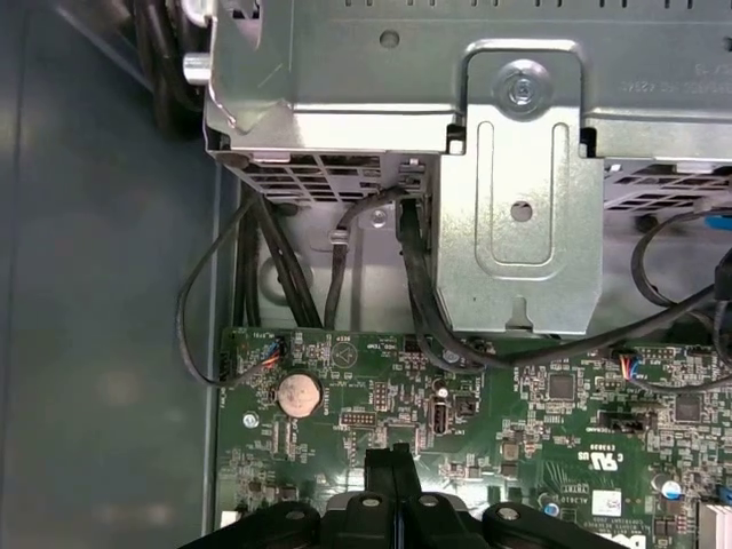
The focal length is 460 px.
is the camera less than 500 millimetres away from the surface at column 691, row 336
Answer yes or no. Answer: Yes.
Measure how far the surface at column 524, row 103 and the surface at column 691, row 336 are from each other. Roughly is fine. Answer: About 159 millimetres.
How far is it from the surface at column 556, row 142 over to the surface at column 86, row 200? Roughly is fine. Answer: About 134 millimetres.
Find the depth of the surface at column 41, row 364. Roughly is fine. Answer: About 106 millimetres.
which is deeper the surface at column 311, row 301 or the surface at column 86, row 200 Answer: The surface at column 311, row 301.
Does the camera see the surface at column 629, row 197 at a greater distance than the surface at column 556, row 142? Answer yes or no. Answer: Yes.
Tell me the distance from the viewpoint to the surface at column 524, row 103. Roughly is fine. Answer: About 134 millimetres.
